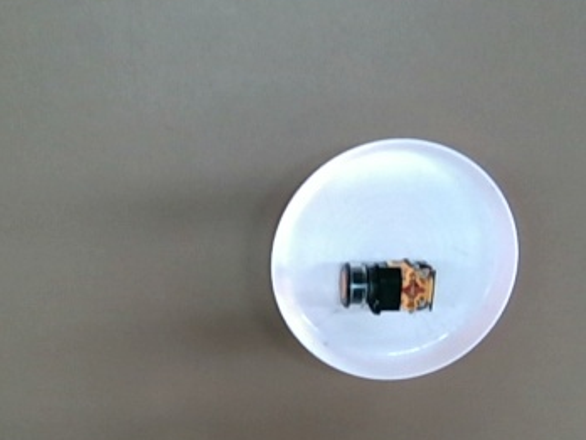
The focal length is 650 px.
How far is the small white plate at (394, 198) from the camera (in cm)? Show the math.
Actual span ≈ 18.8 cm
Edges: (271, 259), (517, 259)
Span in the image = 517 - 271 = 246 px
Distance from the camera = focal length · actual span / span in the image = 650 · 18.8 / 246 = 49.7 cm
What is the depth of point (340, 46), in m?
0.46
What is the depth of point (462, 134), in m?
0.48
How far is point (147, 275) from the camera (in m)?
0.51
